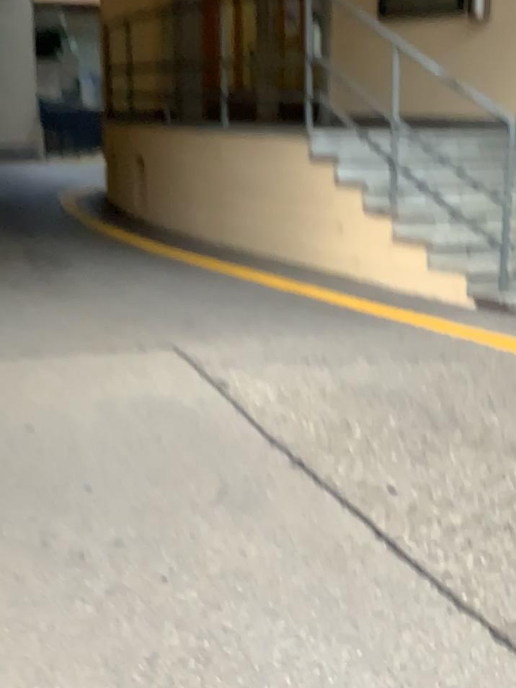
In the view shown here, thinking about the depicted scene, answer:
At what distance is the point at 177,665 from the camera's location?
2708 millimetres

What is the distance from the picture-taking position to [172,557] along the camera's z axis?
3.29 m

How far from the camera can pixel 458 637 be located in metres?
2.82

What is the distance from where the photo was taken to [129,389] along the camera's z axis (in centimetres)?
471

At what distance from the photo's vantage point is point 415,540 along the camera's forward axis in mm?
3391

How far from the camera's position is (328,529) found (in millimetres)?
3464

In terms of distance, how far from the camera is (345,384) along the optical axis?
15.8 feet
